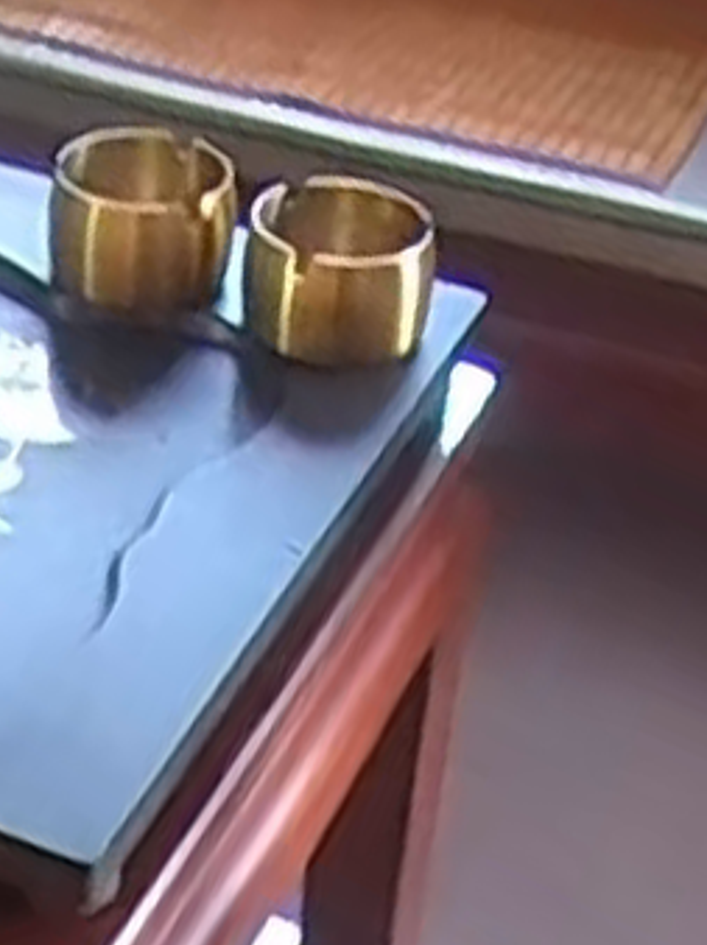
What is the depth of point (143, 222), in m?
0.80
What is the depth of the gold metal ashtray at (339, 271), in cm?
81.4
